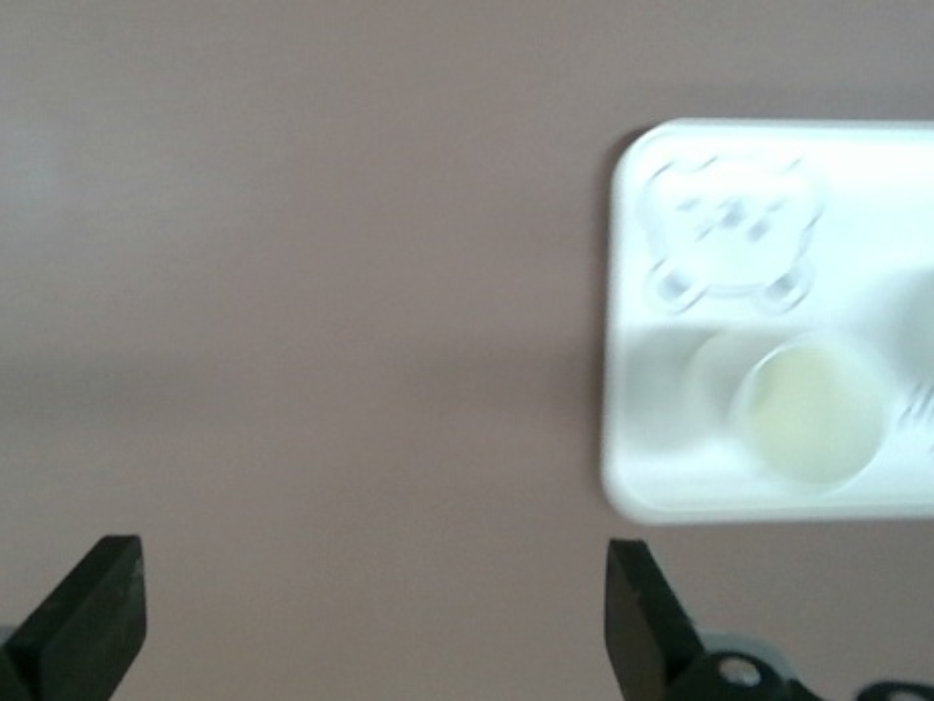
Operator: Find the depth of the tray at pixel column 904, row 175.
Robot: 43.9 cm
Operator: Sideways and up-down adjustment to point the claw at the tray at pixel column 904, row 175?
Robot: 28.0 cm to the right and 9.9 cm up
